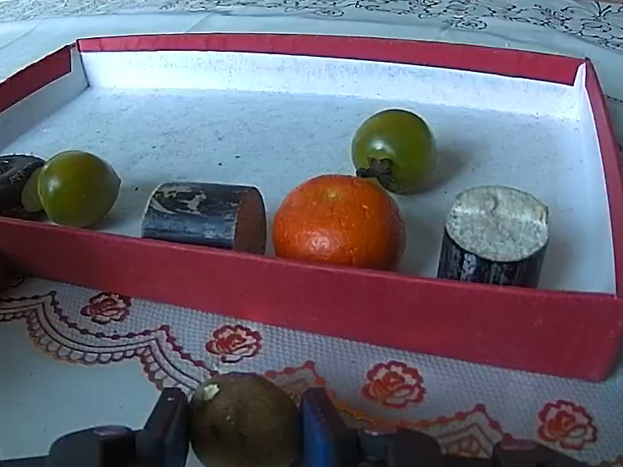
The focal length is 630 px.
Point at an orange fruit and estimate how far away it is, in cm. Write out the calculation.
Pixel: (334, 219)
Edge pixels: (276, 213), (402, 226)
Size in pixels = √((402 - 276)² + (226 - 213)²) = 127 px
Actual size ≈ 4.1 cm
Distance from the camera = focal length · actual size / size in pixels = 630 · 4.1 / 127 = 20.3 cm
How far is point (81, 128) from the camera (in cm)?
35.7
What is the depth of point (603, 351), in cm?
15.5
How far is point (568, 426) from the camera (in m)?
0.15
